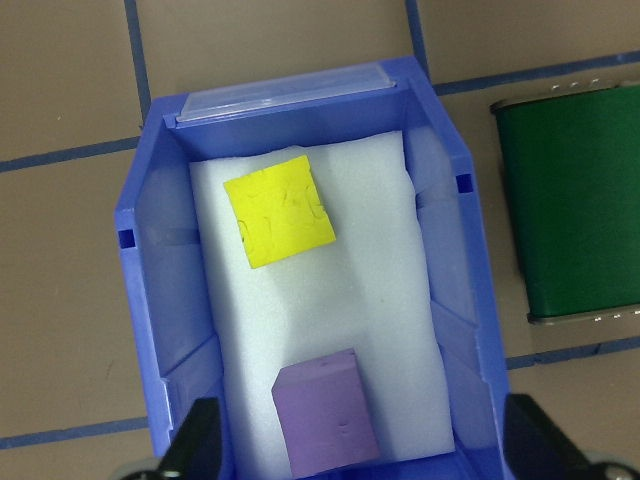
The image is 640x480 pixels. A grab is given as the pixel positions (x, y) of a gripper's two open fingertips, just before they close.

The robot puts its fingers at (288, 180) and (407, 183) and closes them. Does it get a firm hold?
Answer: No

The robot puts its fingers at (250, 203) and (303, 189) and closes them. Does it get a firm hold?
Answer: No

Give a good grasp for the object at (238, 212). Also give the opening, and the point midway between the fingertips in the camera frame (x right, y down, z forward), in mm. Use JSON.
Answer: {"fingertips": [[231, 232], [336, 197]], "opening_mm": 78, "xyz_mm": [-29, -18, 328]}

